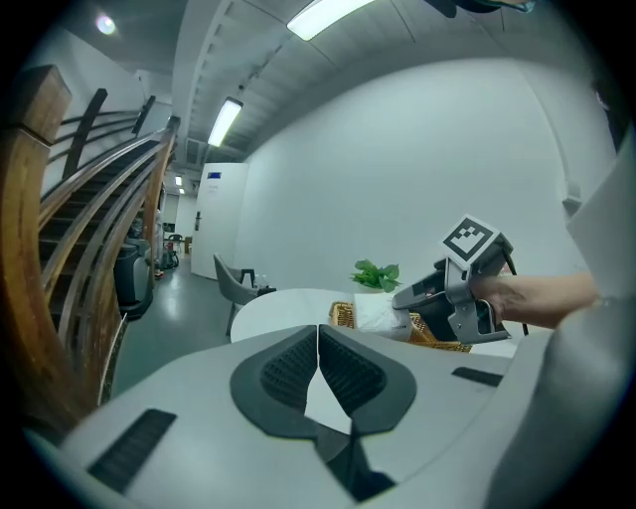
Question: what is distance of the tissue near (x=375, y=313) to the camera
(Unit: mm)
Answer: 248 mm.

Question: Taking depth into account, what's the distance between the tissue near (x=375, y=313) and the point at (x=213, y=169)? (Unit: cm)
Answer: 336.6 cm.

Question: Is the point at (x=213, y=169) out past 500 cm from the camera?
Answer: No.

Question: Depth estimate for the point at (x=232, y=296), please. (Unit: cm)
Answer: 85.4 cm.

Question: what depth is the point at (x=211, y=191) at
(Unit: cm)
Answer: 230.5 cm.

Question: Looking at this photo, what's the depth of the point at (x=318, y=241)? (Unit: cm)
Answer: 102.3 cm.

